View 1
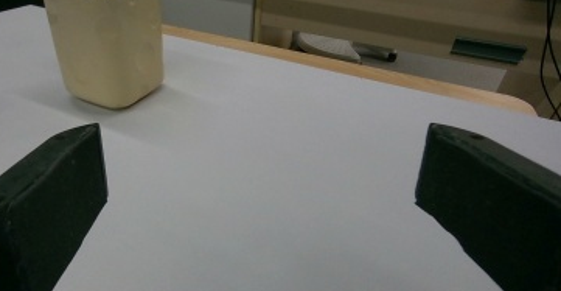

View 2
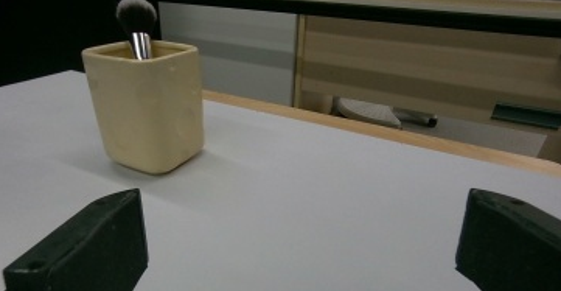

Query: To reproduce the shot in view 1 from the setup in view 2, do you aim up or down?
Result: down
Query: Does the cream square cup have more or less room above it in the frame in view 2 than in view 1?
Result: more
